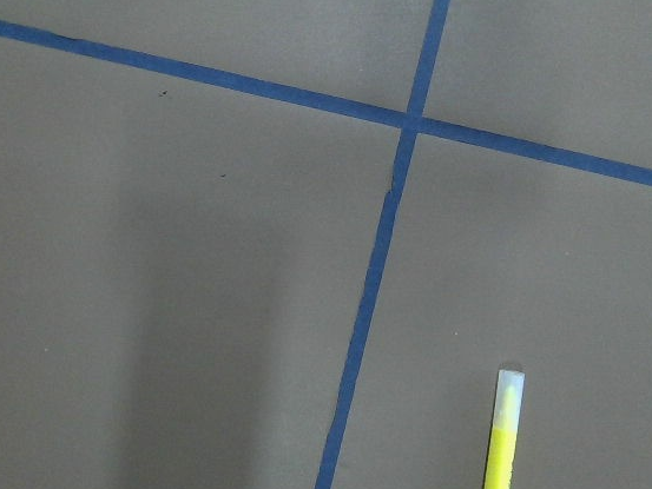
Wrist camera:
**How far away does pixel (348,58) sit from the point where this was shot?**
34.9 centimeters

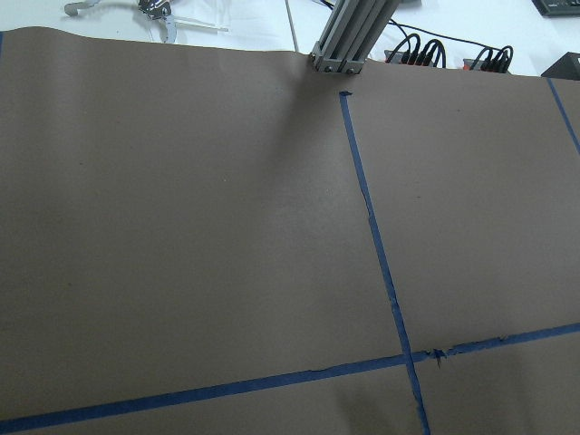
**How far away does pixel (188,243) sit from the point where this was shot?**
42.5 centimeters

